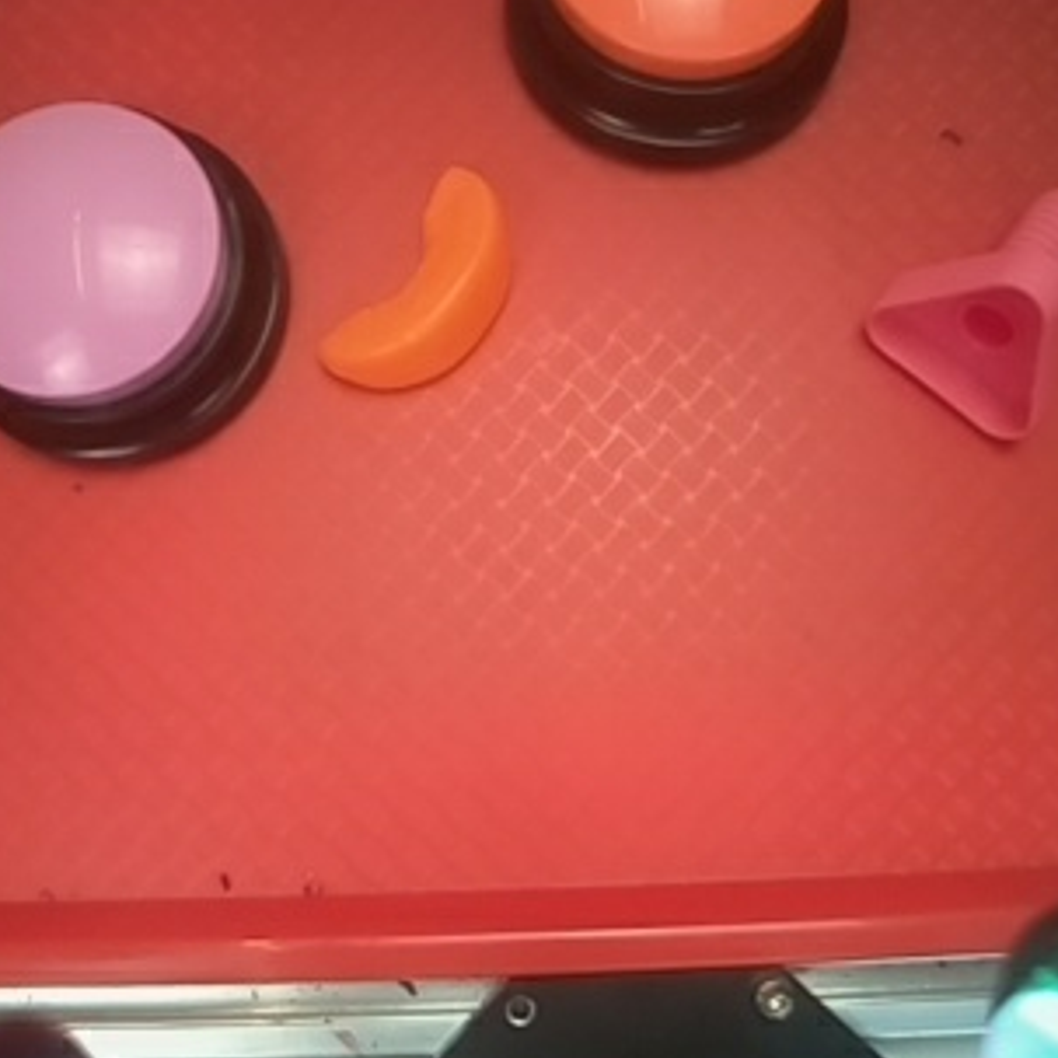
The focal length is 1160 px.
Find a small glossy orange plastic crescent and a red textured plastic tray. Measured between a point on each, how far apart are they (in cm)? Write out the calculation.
Small glossy orange plastic crescent: pixel (427, 284), depth ≈ 27.9 cm
Red textured plastic tray: pixel (556, 731), depth ≈ 28.4 cm
Difference across the image ≈ 11.3 cm
Depth difference = 28.4 - 27.9 = 0.5 cm
Total distance = sqrt(difference across the image^2 + depth difference^2) = sqrt(11.3^2 + 0.5^2) = 11.3 cm
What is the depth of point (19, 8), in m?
0.292
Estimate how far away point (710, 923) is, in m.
0.269
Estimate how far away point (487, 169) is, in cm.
29.3
